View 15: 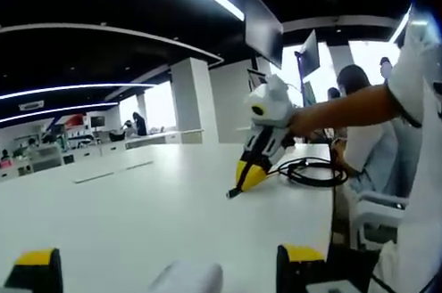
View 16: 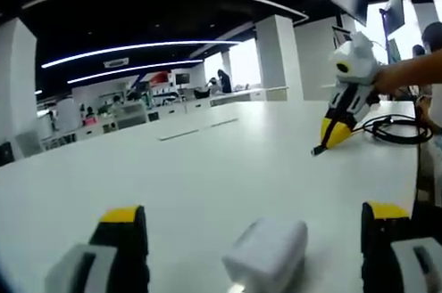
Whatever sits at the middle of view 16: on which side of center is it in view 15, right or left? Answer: left
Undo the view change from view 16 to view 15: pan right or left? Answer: left
